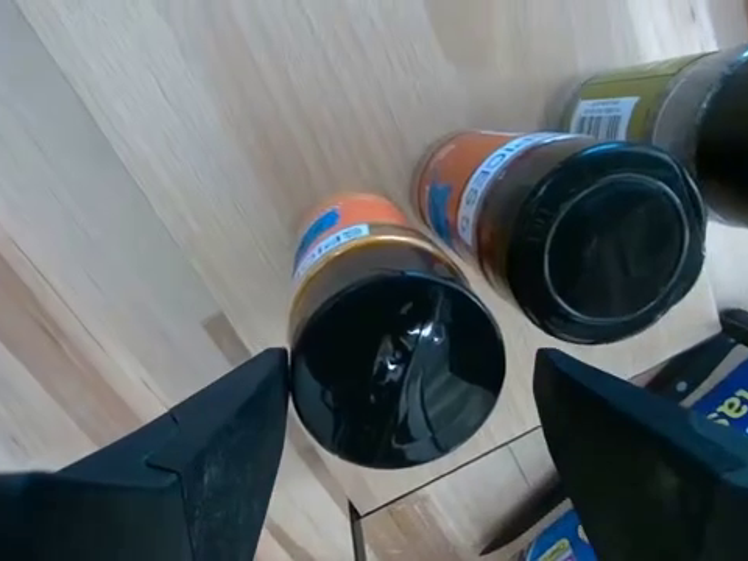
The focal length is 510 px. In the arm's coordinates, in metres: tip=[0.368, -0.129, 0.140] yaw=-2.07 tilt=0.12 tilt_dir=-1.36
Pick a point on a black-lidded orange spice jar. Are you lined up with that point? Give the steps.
Black-lidded orange spice jar: at (393, 329)
Going straight down, the gripper lands at: (415, 368)
Offset right in the picture: about -0.007 m
Offset up in the picture: about 0.012 m
Picture right, in the arm's axes = (cos(yaw), sin(yaw)) = (cos(-2.07), sin(-2.07)) = (-0.479, -0.878)
Picture up, in the arm's axes = (-sin(yaw), cos(yaw)) = (0.878, -0.479)
Move = offset right * picture right + offset up * picture up = -0.007 * (-0.479, -0.878) + 0.012 * (0.878, -0.479) = (0.014, 0.000) m
Target = tip + move = (0.368, -0.129) + (0.014, 0.000) = (0.382, -0.129) m
Distance to move = sqrt(0.014^2 + 0.000^2) = 0.014 m
Lined up (within 0.02 m)? 0.014 < 0.02, so yes
